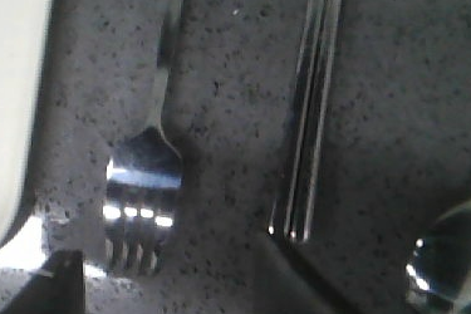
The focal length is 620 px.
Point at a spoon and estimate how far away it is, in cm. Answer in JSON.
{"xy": [464, 269], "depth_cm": 21.1}
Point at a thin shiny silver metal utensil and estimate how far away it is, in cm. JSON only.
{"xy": [292, 214], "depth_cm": 21.4}
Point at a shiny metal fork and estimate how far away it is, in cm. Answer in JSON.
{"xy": [143, 170], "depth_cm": 21.0}
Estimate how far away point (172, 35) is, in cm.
21.8
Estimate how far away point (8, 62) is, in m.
0.217
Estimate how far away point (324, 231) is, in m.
0.215
